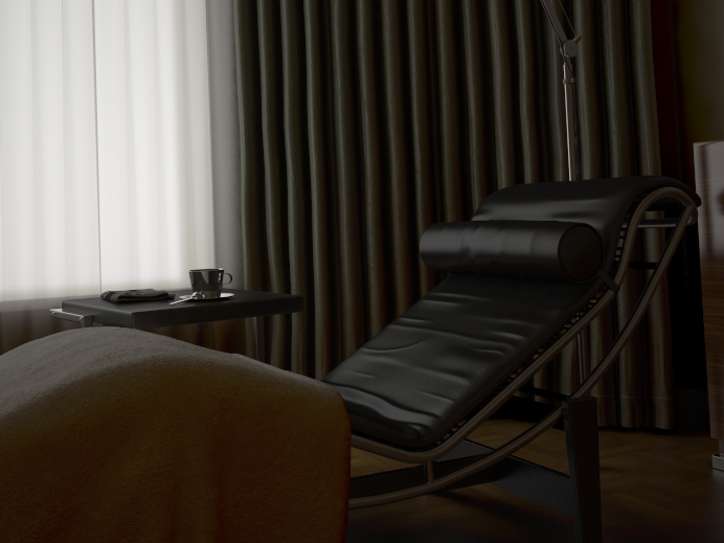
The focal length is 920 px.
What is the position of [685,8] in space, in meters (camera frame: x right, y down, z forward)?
(1.11, -0.89, 3.11)

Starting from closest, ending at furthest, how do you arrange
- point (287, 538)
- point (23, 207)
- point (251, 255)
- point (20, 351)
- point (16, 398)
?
point (16, 398)
point (287, 538)
point (20, 351)
point (23, 207)
point (251, 255)

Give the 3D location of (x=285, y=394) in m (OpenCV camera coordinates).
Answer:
(-0.14, 0.21, 1.65)

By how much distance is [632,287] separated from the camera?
9.95 ft

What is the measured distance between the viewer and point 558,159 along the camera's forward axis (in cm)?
311

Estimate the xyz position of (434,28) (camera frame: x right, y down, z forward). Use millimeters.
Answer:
(264, -874, 3271)

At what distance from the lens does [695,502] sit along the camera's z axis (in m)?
2.37

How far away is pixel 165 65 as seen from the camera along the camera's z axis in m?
3.39

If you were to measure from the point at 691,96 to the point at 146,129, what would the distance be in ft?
6.34

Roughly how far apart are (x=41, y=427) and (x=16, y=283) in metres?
1.86

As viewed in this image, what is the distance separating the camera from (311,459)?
65.2 inches

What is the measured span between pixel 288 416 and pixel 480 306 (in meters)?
0.72

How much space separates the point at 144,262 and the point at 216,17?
0.97m

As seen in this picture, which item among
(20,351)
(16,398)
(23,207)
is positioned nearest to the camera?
(16,398)

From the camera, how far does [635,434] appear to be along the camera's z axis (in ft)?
10.0

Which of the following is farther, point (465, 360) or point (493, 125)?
point (493, 125)

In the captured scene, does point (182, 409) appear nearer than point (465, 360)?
Yes

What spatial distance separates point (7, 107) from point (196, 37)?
0.76 m

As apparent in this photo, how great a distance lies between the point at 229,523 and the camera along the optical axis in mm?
1596

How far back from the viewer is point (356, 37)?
3.34m

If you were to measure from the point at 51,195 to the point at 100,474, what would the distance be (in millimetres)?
1956

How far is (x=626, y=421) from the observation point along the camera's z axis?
305cm

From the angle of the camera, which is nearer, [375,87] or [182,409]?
[182,409]
